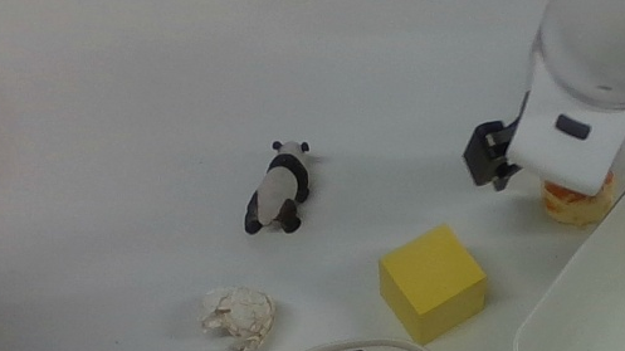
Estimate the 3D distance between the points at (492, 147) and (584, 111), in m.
0.12
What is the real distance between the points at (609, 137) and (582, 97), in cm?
3.0
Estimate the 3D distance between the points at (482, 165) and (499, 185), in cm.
6.5
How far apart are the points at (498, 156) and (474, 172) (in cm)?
4.9
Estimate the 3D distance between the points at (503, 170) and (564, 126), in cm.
15.4
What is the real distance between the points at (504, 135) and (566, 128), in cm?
11.0
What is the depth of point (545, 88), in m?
0.69
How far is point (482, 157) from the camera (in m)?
0.81
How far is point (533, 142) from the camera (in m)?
0.69
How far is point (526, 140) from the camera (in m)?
0.69
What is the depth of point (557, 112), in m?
0.69
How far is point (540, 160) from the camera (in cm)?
69.5
